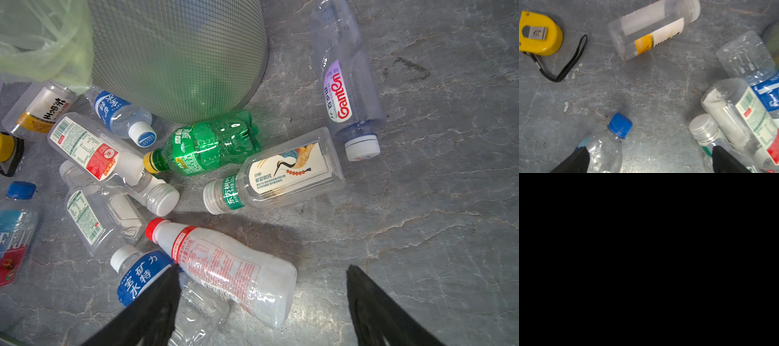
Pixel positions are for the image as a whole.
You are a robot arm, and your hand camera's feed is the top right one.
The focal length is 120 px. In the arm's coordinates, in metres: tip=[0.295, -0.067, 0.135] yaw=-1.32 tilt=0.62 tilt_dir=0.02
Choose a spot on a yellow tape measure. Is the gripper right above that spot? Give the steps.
Yellow tape measure: pixel (538, 34)
Going straight down, the gripper lands at: (635, 124)
Offset right in the picture: about -0.148 m
Offset up in the picture: about 0.133 m
Picture right, in the arm's axes = (cos(yaw), sin(yaw)) = (cos(-1.32), sin(-1.32)) = (0.248, -0.969)
Picture up, in the arm's axes = (-sin(yaw), cos(yaw)) = (0.969, 0.248)
Move = offset right * picture right + offset up * picture up = -0.148 * (0.248, -0.969) + 0.133 * (0.969, 0.248) = (0.092, 0.176) m
New position = tip + move = (0.295, -0.067) + (0.092, 0.176) = (0.387, 0.109) m
Distance to move = sqrt(0.092^2 + 0.176^2) = 0.199 m
Lined up (within 0.02 m)? 0.199 >= 0.02, so no
